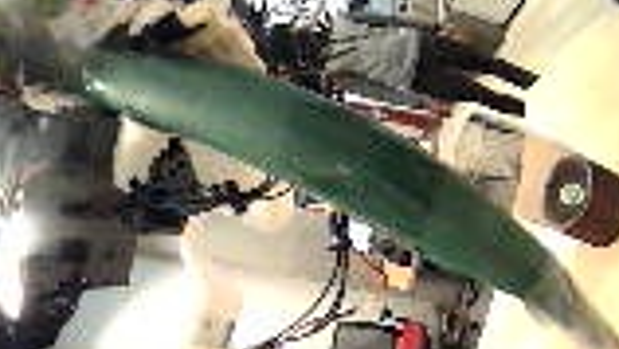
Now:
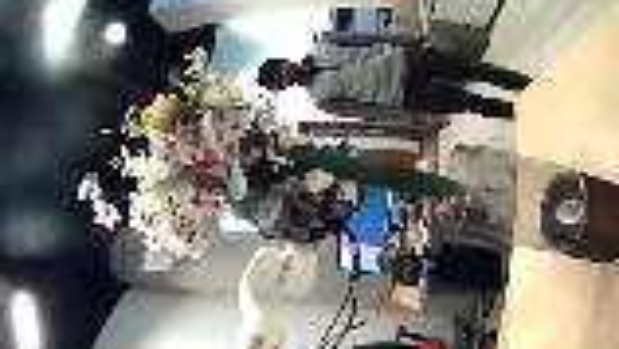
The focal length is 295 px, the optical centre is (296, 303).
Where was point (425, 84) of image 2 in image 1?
[436, 71]
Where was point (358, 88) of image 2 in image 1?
[369, 64]
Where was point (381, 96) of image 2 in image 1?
[391, 76]
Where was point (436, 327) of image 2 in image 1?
[422, 311]
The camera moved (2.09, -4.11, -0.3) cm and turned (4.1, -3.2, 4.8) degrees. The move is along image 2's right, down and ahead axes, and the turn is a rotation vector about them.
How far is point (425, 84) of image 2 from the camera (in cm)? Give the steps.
Match in image 1: (436, 71)
Lens distortion: too large to triangulate
Depth by eye ~ 130.3 cm
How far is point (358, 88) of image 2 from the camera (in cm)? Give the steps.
Match in image 1: (369, 64)
Lens distortion: too large to triangulate
Depth by eye ~ 132.9 cm
